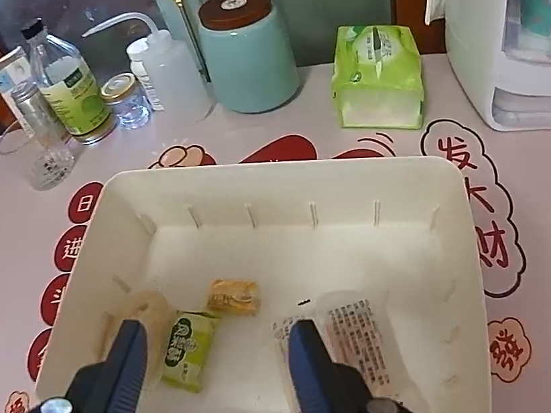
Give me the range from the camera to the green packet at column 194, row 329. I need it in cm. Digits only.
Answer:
34.3
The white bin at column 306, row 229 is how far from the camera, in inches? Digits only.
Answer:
15.3
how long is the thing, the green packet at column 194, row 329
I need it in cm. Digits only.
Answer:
6.7
